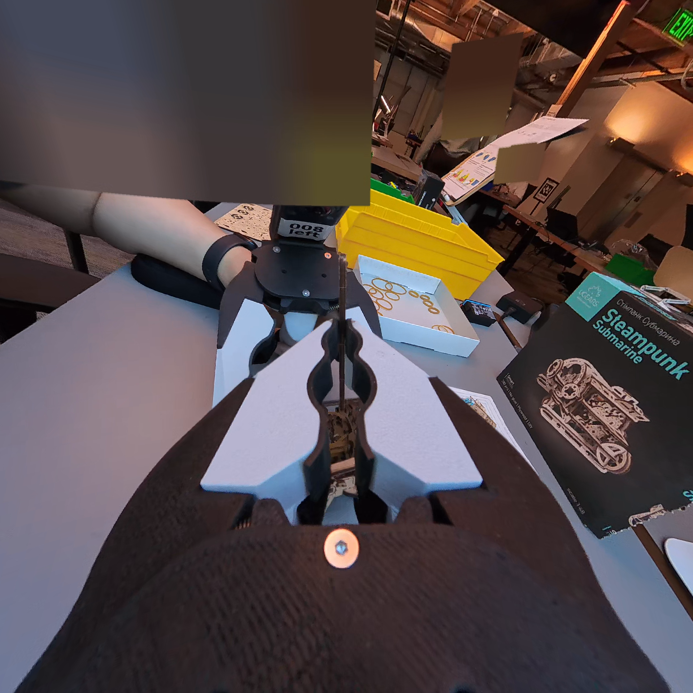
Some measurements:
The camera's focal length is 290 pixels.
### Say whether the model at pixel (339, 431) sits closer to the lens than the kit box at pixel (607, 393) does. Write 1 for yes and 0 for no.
1

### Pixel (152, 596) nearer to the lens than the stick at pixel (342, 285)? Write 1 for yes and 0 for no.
1

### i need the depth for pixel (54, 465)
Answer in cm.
17.7 cm

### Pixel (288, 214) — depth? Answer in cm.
18.7 cm

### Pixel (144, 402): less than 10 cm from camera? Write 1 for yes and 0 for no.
0

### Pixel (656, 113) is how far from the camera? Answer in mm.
4956 mm

